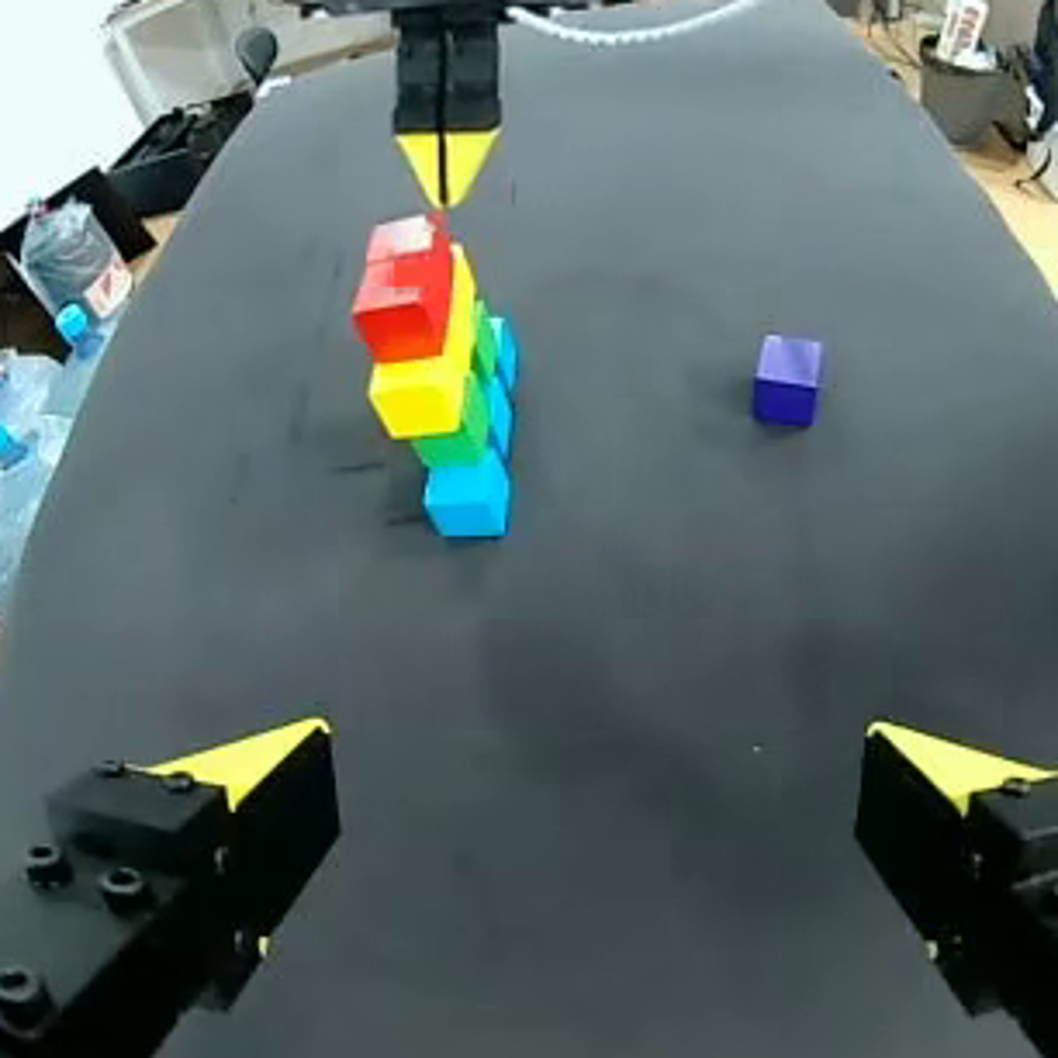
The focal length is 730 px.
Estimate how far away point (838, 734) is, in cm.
26.3
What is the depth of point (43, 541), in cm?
38.3
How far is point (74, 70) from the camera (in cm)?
196.4
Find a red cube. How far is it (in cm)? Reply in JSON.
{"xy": [402, 305], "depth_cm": 26.6}
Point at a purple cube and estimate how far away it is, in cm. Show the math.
Pixel: (786, 385)
Edges: (782, 425), (792, 339)
Size in pixels = √((792 − 782)² + (425 − 339)²) = 87 px
True size ≈ 4.2 cm
Distance = focal length × true size / size in pixels = 730 × 4.2 / 87 = 35.2 cm
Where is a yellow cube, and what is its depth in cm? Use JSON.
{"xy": [416, 399], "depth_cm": 28.5}
